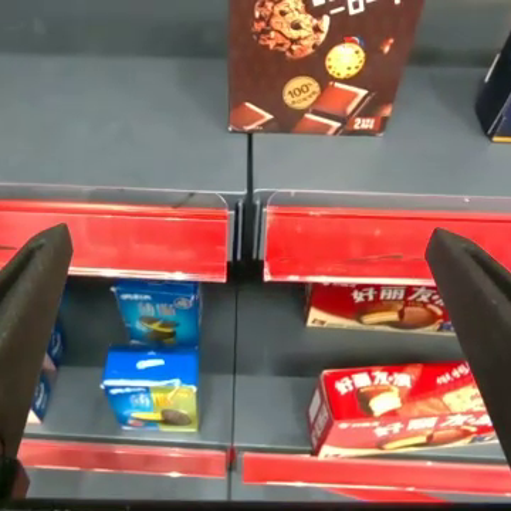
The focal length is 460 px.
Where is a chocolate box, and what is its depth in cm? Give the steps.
Pixel: (317, 54)
Endpoints: (229, 67), (402, 67)
Size in pixels = 402 - 229 = 173 px
True size ≈ 9.0 cm
Distance = focal length · true size / size in pixels = 460 · 9.0 / 173 = 23.9 cm
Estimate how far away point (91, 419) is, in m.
0.593
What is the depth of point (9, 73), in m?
0.329
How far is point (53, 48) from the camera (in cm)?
35.3
